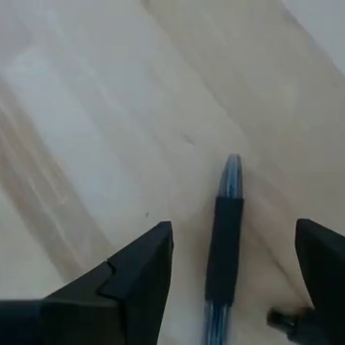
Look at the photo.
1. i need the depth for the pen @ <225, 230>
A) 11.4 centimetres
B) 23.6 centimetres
A)
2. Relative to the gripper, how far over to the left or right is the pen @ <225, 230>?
0.2 centimetres to the left.
